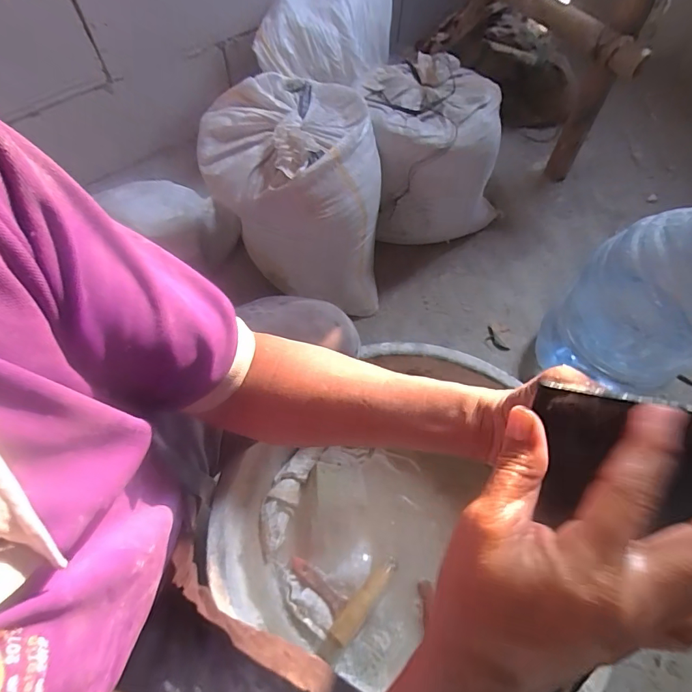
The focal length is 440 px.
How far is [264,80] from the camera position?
709mm

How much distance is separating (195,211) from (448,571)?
92.4 centimetres

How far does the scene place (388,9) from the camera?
1.035 meters

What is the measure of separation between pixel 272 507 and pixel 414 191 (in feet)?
2.080

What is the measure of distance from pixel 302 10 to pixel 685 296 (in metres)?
0.924

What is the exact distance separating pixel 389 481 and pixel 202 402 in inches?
18.26

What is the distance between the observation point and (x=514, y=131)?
1190 millimetres

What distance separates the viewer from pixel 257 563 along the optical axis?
63.8 centimetres

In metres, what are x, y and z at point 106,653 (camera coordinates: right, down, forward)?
(-0.158, 0.203, 0.288)

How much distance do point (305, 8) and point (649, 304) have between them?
0.912m

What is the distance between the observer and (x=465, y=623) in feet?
0.626

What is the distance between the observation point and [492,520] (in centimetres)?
20.1

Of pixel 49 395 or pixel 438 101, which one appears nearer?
pixel 49 395

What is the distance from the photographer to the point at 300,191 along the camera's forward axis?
2.253 feet

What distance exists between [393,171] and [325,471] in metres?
0.566

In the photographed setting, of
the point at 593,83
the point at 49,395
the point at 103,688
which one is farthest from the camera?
the point at 593,83

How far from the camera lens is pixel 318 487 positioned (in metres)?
0.711

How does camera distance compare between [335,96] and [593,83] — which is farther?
[593,83]

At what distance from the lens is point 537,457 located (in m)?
0.213

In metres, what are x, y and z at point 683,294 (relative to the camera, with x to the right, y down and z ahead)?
(0.480, -0.074, 0.619)

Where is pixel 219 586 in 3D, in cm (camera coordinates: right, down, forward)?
(-15.3, 29.2, 52.8)

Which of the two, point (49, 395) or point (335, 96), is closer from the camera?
point (49, 395)

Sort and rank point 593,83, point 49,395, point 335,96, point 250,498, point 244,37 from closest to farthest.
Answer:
point 49,395 → point 250,498 → point 335,96 → point 593,83 → point 244,37
